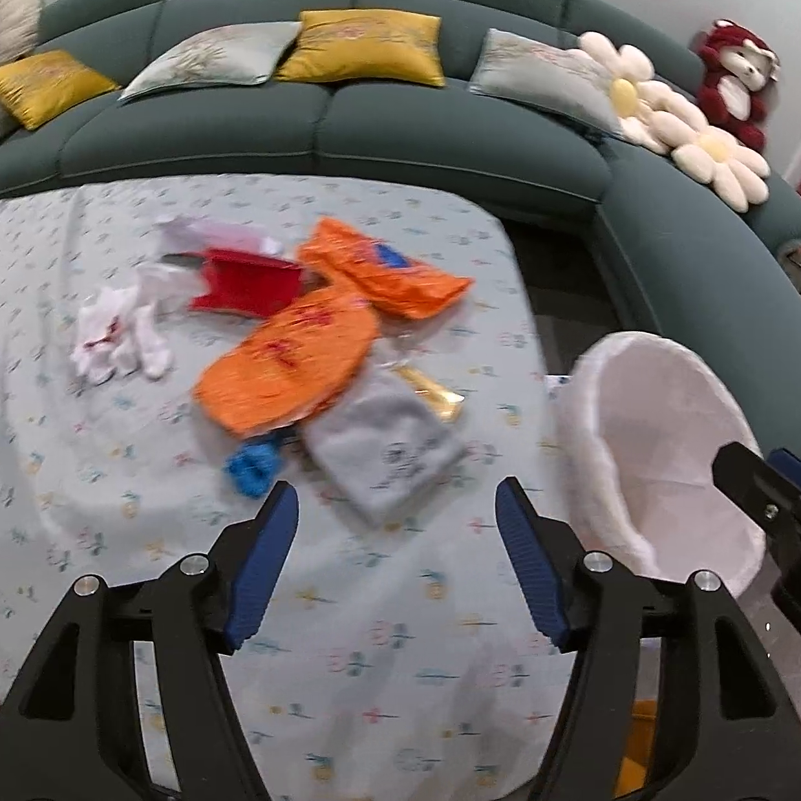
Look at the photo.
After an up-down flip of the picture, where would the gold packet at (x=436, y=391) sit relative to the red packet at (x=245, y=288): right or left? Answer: right
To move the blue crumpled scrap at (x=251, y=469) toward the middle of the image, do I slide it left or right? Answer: right
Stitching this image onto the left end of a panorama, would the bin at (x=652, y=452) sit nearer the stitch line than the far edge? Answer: yes
